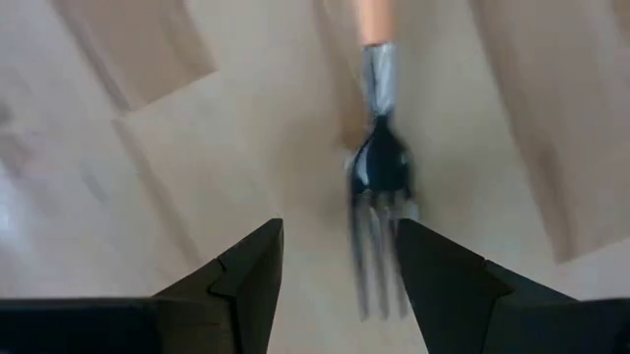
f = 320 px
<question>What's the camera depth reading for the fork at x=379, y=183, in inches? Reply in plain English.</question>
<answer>Close to 4.3 inches.</answer>
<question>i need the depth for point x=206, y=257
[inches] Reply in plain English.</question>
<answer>It's about 4.6 inches away.</answer>
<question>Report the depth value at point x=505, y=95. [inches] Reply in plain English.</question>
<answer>Close to 4.1 inches.</answer>
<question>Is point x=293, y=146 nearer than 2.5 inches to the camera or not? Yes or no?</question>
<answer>No.</answer>
